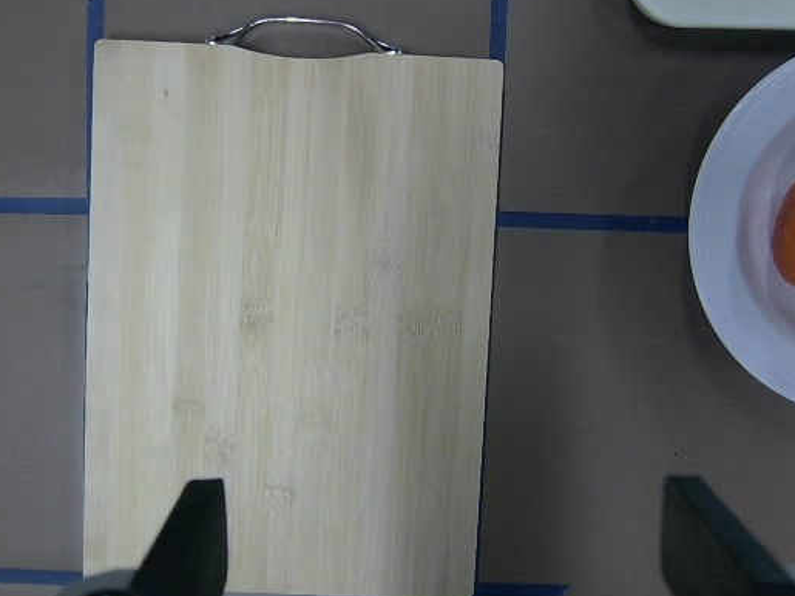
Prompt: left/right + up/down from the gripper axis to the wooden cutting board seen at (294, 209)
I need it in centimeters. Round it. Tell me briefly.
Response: The gripper should go 7 centimeters left and 4 centimeters up.

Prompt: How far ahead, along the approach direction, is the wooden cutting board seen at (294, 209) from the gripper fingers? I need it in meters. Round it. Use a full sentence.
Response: In the gripper's forward direction, the gap from the tips to the wooden cutting board seen at (294, 209) measures 0.28 meters.

